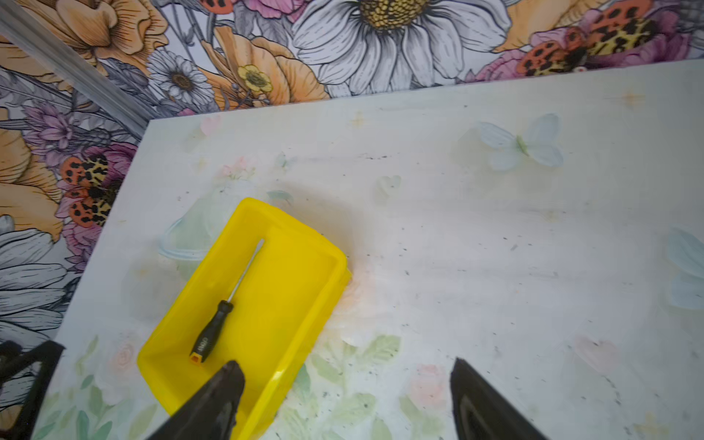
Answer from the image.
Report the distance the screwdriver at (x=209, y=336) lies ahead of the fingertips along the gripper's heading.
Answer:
19.0cm
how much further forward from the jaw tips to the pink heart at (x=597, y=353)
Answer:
10.7cm
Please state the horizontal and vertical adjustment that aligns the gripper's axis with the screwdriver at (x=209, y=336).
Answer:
19.4cm to the left, 20.3cm down
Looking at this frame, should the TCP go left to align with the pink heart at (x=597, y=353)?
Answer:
No
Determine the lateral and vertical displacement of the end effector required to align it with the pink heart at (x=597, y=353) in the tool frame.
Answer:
26.2cm to the right, 13.5cm down
